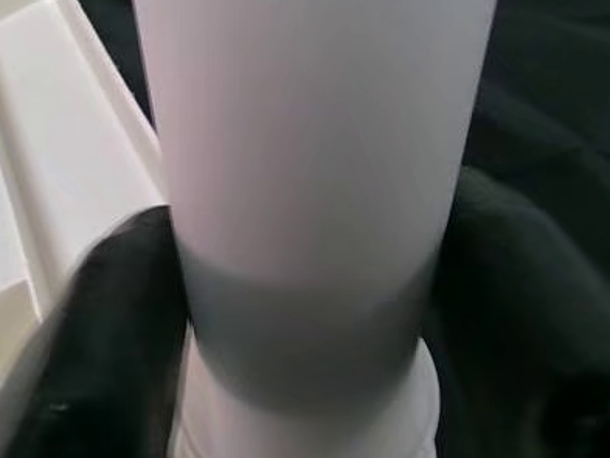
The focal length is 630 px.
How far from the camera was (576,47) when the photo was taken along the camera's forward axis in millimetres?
249

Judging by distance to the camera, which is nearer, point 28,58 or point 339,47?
point 339,47

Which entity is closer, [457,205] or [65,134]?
[457,205]

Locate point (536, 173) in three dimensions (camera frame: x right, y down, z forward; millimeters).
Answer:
(70, -17, 198)

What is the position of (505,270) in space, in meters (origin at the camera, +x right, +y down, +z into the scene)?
(0.021, 0.004, 0.071)

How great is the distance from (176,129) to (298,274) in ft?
0.07

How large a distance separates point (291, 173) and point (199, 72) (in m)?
0.01

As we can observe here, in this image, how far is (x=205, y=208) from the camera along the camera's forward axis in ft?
0.23

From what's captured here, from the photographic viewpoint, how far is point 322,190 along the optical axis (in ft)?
0.21

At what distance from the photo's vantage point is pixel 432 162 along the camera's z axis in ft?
0.22

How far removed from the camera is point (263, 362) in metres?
0.08

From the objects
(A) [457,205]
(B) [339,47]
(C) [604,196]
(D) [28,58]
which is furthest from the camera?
(D) [28,58]

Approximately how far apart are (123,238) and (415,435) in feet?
0.18

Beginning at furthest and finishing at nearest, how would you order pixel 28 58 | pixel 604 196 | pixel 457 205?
pixel 28 58 > pixel 604 196 > pixel 457 205

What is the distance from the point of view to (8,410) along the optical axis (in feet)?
0.20

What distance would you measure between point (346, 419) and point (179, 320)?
2.8cm

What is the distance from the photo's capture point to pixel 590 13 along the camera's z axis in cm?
27.1

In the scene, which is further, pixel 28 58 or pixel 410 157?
pixel 28 58

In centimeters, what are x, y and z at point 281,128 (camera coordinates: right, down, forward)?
(-0.2, -1.0, 6.0)

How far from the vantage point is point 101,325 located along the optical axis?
2.56 inches

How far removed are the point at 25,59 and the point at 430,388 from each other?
0.23 metres

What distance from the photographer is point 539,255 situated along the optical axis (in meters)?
0.07
